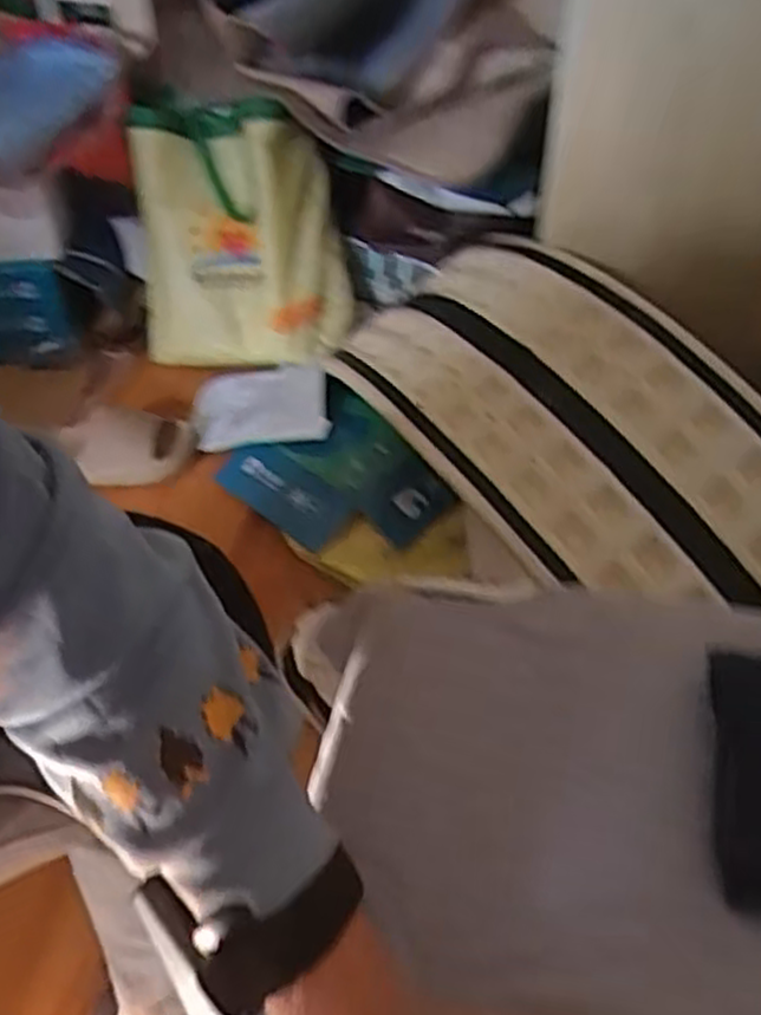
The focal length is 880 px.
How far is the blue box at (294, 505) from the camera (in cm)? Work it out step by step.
Edges: (236, 450), (339, 536)
Physical size ~ 16.6 cm
Apparent size = sqrt((339 - 236)**2 + (536 - 450)**2) = 134 px
Distance from the camera = focal length * physical size / apparent size = 880 * 16.6 / 134 = 109.0 cm
